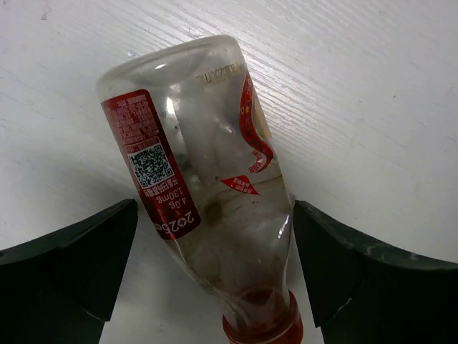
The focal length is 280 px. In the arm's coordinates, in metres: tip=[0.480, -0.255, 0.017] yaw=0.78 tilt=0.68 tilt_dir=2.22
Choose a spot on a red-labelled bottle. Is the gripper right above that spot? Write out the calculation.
Red-labelled bottle: at (204, 180)
Where the gripper would land: (213, 206)
Gap right in the image ≈ -0.006 m
Gap up in the image ≈ 0.024 m
Image right, in the arm's axes = (cos(yaw), sin(yaw)) = (cos(0.78), sin(0.78)) = (0.711, 0.703)
Image up, in the arm's axes = (-sin(yaw), cos(yaw)) = (-0.703, 0.711)
Move = gap right · image right + gap up · image up = -0.006 · (0.711, 0.703) + 0.024 · (-0.703, 0.711) = (-0.021, 0.013) m
Goal = tip + move = (0.480, -0.255) + (-0.021, 0.013) = (0.459, -0.242) m
Distance to move = √((-0.021)² + 0.013²) = 0.025 m
Lined up (within 0.02 m)? 0.025 ≥ 0.02, so no
